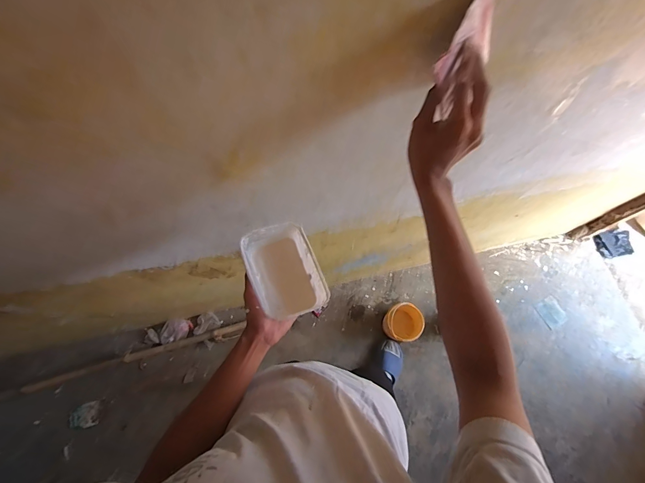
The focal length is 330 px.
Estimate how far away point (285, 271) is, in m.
0.573
